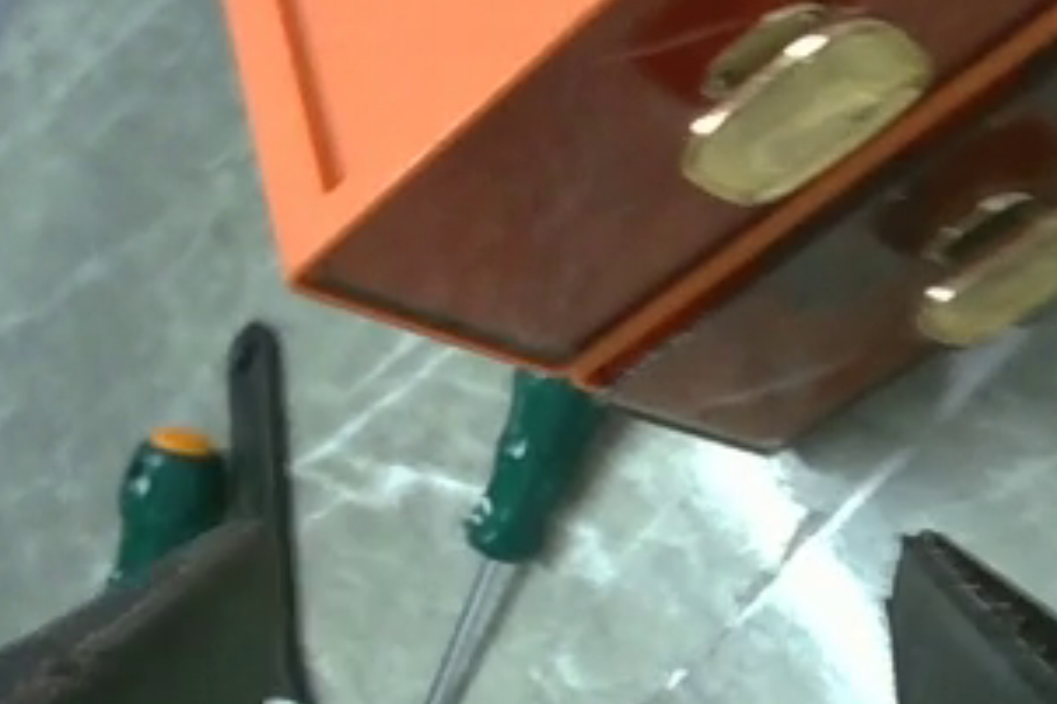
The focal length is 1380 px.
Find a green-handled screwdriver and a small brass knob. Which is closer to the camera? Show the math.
Green-handled screwdriver: at (554, 418), depth ≈ 36.2 cm
Small brass knob: at (813, 78), depth ≈ 20.7 cm
Depths: 20.7 < 36.2
Closer to the camera: small brass knob
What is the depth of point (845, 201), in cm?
25.2
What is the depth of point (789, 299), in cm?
27.2
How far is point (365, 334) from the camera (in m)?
0.446
